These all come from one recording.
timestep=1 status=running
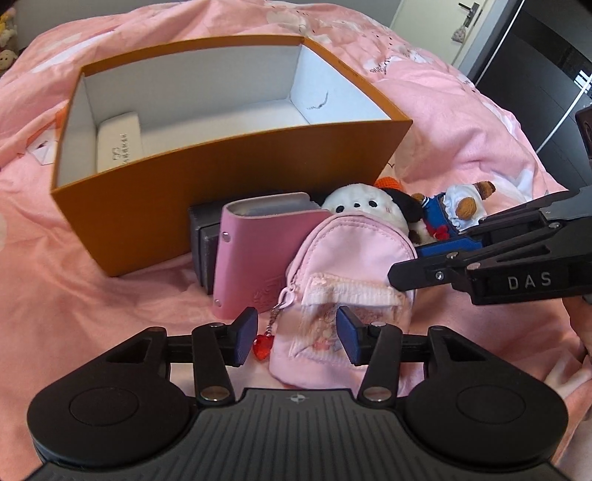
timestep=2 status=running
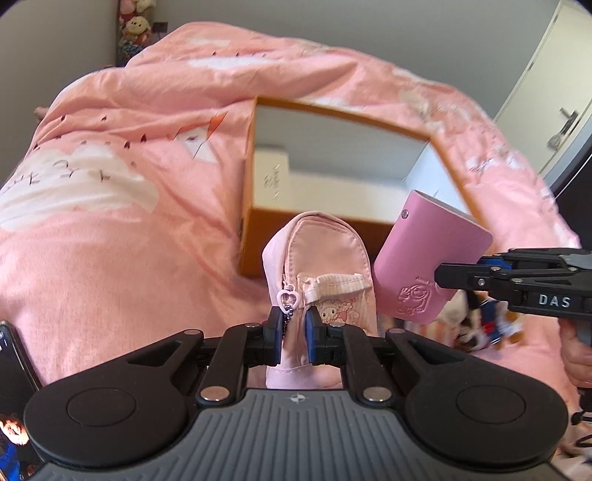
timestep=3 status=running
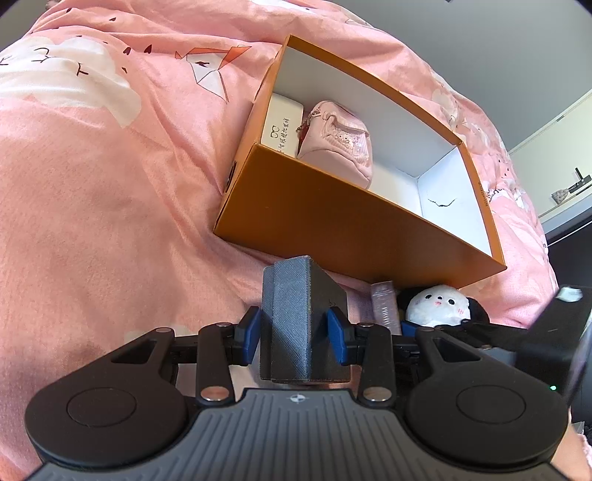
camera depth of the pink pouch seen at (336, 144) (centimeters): 28
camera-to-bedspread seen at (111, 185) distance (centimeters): 13
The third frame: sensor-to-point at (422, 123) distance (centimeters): 33
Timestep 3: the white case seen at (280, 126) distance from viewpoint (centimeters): 29
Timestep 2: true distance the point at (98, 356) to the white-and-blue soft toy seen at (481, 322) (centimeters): 37
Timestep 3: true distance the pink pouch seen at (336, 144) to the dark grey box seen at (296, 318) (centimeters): 21
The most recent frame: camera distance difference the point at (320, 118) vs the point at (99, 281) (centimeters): 18
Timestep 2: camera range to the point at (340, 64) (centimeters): 53
